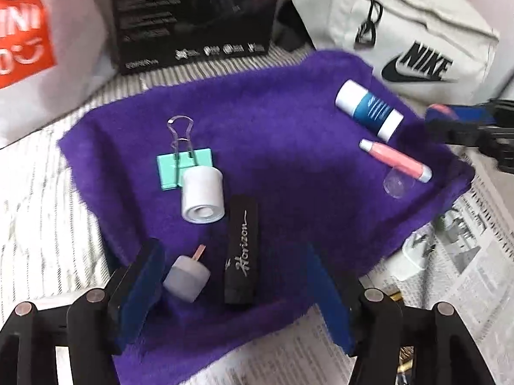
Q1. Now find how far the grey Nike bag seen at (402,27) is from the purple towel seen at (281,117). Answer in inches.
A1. 9 inches

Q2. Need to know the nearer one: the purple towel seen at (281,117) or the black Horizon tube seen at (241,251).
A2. The black Horizon tube

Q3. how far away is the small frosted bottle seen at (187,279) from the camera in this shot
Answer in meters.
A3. 0.15 meters

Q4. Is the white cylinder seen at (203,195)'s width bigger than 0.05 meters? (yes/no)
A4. No

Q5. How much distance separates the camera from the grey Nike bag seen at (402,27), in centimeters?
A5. 26 centimeters

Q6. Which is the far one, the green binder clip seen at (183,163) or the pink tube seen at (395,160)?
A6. The pink tube

